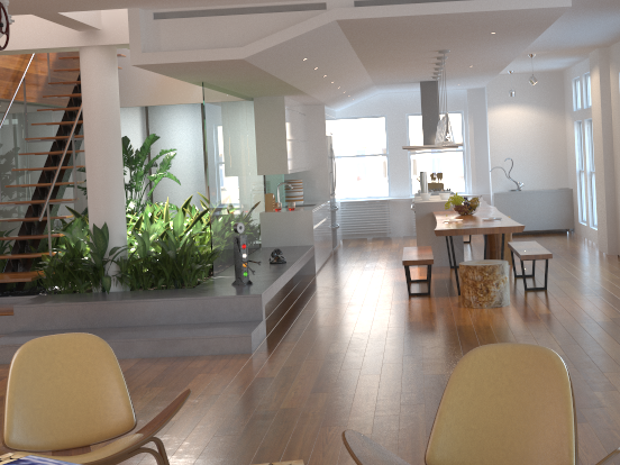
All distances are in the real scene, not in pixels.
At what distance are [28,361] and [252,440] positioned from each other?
4.51 feet

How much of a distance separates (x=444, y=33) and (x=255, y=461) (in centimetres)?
494

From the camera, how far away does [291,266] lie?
10281mm

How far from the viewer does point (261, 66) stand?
847 cm

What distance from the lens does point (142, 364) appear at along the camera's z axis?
7.61m

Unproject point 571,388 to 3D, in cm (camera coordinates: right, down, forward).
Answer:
(94, 56, 357)

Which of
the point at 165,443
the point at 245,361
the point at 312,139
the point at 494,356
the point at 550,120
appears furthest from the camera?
the point at 550,120

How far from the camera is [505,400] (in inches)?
145

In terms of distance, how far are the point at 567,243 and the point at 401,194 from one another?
369 centimetres

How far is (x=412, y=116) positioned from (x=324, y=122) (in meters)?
3.04

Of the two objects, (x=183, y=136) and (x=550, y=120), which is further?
(x=550, y=120)

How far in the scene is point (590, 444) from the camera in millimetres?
4903

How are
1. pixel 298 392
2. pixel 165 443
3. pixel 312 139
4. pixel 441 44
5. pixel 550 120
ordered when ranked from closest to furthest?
1. pixel 165 443
2. pixel 298 392
3. pixel 441 44
4. pixel 312 139
5. pixel 550 120

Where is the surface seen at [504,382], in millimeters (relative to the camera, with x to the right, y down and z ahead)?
(726, 557, 3711)

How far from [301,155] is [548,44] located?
12.9 ft

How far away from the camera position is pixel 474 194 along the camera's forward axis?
17189 mm

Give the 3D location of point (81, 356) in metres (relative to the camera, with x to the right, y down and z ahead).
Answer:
(-1.03, 0.55, 4.60)

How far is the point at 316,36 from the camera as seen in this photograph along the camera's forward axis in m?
8.01

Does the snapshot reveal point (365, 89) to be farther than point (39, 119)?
Yes

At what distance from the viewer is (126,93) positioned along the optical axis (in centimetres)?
1330

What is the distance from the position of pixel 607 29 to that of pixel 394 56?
235 centimetres

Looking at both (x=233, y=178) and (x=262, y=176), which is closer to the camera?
(x=233, y=178)

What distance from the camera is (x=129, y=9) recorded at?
25.4ft
